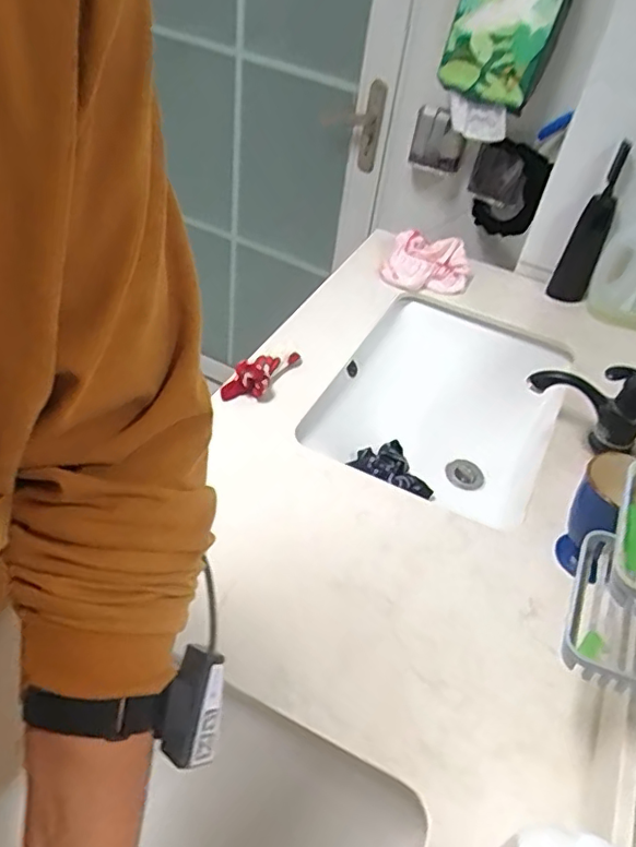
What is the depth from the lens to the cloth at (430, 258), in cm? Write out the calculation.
Edges: (380, 268), (470, 268)
Real size parallel to the image plane ≈ 16.0 cm
Apparent size = 470 − 380 = 90 px
Focal length ≈ 620 px
Depth = focal length × real size ÷ apparent size = 620 × 16.0 ÷ 90 = 110.2 cm
